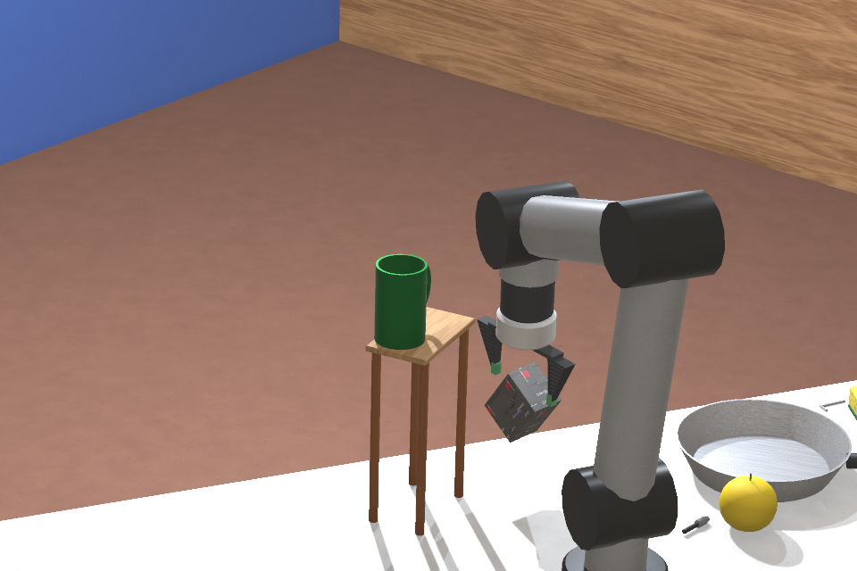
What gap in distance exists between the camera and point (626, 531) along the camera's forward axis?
10.125 ft

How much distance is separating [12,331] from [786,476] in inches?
105.15

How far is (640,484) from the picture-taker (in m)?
3.068

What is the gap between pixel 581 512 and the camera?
3102 mm

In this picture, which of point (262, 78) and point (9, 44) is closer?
point (9, 44)

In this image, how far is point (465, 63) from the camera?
23.882ft

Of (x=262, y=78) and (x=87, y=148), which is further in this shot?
(x=262, y=78)

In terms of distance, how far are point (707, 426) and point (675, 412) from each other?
0.302 ft

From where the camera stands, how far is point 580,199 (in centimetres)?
310.2

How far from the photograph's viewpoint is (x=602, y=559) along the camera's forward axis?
10.244 ft

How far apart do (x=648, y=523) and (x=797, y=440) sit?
0.516m

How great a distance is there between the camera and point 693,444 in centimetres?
350.4

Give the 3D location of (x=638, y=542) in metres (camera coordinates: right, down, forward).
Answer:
(0.259, 0.316, 3.116)

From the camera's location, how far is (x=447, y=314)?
3.292m

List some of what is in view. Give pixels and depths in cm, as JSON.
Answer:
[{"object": "pan", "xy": [764, 446], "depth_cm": 352.5}]

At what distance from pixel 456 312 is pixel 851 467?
2.485 metres

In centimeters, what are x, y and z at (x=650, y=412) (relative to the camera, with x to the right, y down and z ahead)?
(26.4, 15.1, 300.8)

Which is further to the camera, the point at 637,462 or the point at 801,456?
the point at 801,456
